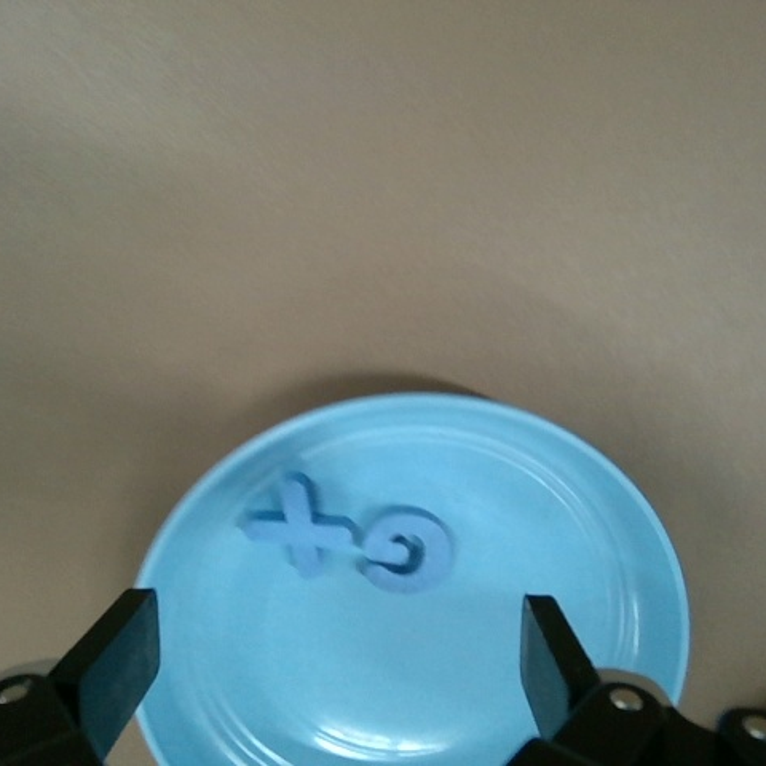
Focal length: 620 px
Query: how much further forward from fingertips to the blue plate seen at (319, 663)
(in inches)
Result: 2.8 in from the fingertips.
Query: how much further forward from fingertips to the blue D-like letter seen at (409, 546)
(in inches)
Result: 2.3 in from the fingertips.
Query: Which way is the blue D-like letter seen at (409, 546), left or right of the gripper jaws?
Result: Looks like right.
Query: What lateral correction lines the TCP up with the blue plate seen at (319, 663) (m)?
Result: Best guess: 0.013 m to the left.
